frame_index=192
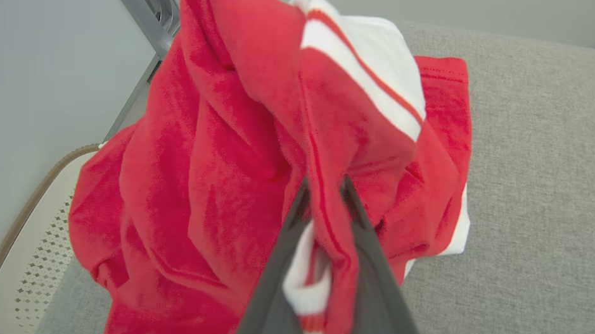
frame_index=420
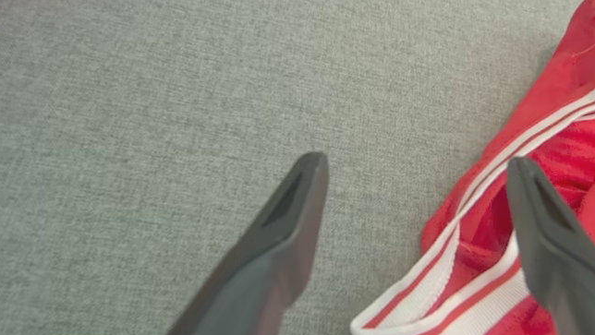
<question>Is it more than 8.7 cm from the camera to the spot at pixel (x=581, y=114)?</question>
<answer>yes</answer>
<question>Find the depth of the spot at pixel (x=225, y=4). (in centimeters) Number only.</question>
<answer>21.7</answer>
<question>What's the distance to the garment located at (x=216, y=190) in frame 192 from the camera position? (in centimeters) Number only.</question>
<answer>11.8</answer>
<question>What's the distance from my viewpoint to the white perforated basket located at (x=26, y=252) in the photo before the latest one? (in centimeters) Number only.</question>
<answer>48.3</answer>
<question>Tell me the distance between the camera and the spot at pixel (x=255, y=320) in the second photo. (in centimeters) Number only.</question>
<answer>7.2</answer>
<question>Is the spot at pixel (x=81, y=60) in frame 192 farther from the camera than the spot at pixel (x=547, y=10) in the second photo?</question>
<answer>yes</answer>
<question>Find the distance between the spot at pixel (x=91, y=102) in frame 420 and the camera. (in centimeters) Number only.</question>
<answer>18.5</answer>
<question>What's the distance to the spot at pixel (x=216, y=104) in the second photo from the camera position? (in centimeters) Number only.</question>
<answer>19.1</answer>
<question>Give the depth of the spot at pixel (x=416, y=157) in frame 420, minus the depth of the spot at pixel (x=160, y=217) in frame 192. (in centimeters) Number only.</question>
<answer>5.7</answer>
